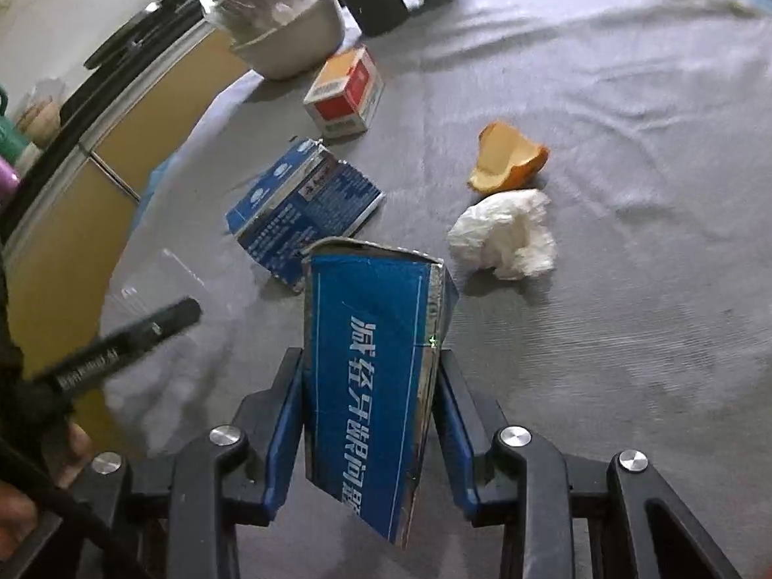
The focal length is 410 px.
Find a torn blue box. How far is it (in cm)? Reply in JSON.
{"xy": [303, 201], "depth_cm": 25.7}
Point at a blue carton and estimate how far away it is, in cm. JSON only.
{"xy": [371, 316], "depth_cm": 9.6}
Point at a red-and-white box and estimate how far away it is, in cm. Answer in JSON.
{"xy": [344, 91], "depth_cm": 32.3}
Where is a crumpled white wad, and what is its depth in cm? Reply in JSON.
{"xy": [505, 232], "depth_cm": 18.2}
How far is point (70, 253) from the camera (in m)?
0.541
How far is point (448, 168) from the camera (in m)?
0.273
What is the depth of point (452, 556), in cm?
13.3
